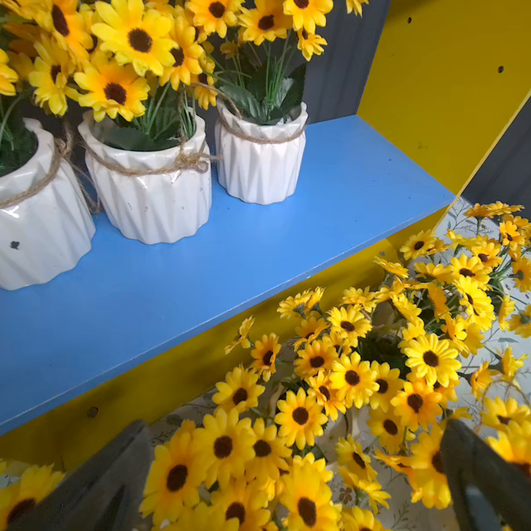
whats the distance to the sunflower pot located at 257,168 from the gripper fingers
Measured at the fingertips, my distance to the sunflower pot located at 257,168 is 22.7 centimetres.

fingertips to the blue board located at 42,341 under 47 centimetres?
Yes.

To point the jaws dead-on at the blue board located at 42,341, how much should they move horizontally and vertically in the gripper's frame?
To center the blue board located at 42,341 on the tool axis, the gripper moves 16.7 centimetres left and 4.3 centimetres down.

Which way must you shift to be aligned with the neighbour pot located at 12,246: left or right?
Relative to the end effector, the neighbour pot located at 12,246 falls on the left.

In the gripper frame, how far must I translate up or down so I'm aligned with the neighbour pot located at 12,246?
In the tool frame, the neighbour pot located at 12,246's up/down displacement from the approach line is 1.3 centimetres up.

